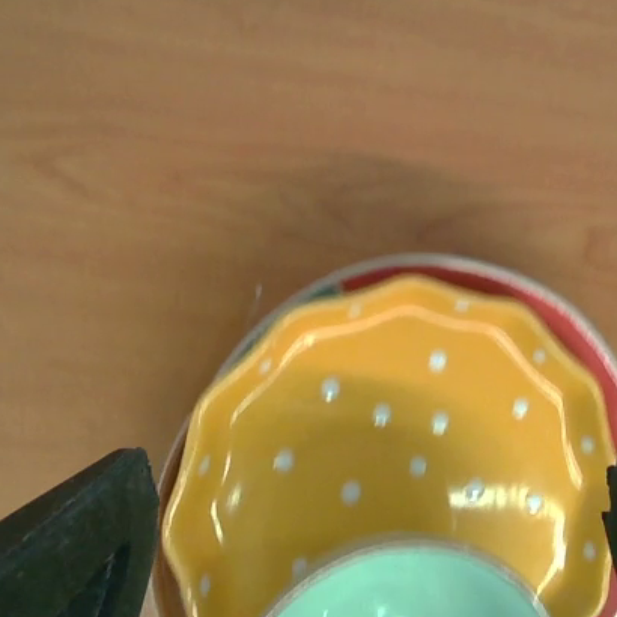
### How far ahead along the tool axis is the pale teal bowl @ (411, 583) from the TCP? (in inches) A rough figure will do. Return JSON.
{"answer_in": 3}

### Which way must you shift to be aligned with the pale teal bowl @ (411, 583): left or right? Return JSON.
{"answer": "right"}

